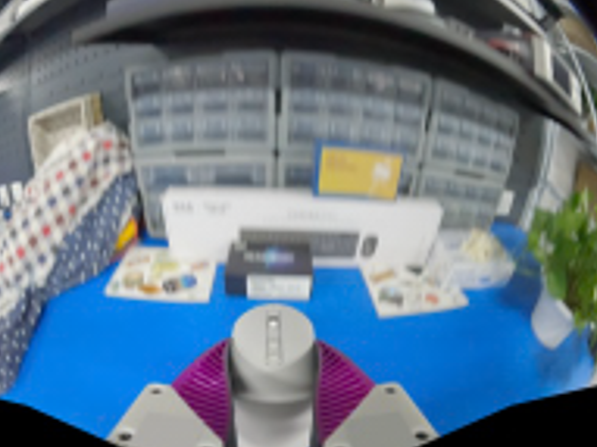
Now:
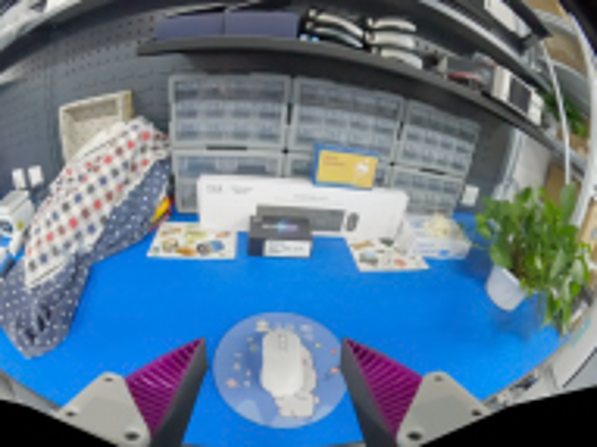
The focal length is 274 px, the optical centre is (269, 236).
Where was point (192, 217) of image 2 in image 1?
[164, 242]
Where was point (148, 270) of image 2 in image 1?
[105, 310]
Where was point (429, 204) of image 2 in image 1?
[465, 218]
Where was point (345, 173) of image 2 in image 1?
[358, 179]
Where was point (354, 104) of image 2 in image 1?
[366, 86]
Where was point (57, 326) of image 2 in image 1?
[4, 371]
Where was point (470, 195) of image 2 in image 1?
[505, 203]
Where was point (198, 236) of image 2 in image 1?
[168, 267]
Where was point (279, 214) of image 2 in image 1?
[269, 238]
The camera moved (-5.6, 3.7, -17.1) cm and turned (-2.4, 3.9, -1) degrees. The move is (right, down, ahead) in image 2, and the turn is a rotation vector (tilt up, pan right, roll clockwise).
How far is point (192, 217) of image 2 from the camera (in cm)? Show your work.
Match in image 1: (164, 242)
Lens distortion: small
Without the rotation = (164, 242) rotated by (2.4, -3.9, 1) degrees = (142, 228)
Disparity in x = 142 − 192 = -50 px
Pixels from centre = 142 − 269 = -127 px
Depth = (focal length × move right − pixels from centre × move ahead) / disparity = (274 × (-5.6) − (-127) × (-17.1)) / (-50) = (-1534.4 − 2171.7) / (-50) = -3706.1 / (-50) = 74.1 cm
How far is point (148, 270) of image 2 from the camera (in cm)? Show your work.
Match in image 1: (105, 310)
Lens distortion: too large to triangulate
Depth by eye ≈ 55.5 cm
